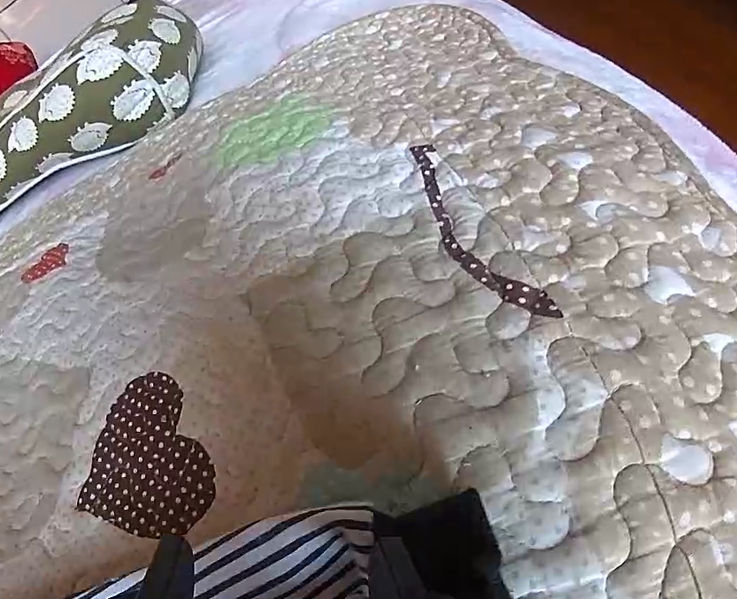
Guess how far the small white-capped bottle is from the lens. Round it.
I can't spot any small white-capped bottle.

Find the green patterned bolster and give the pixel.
[42, 135]

